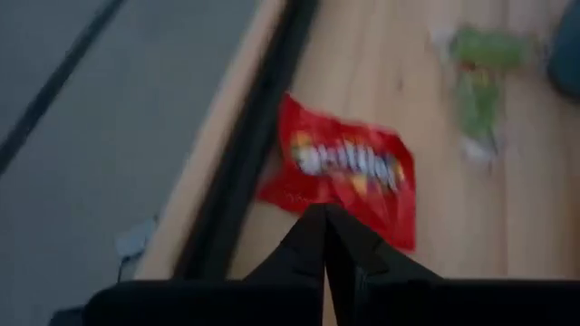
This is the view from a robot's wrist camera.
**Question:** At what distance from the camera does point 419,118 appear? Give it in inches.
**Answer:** 6.7 in.

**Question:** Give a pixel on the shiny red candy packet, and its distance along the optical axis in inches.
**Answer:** 349,172, 5.6 in

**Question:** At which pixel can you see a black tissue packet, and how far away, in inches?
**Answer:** This image doesn't seem to have a black tissue packet in it.

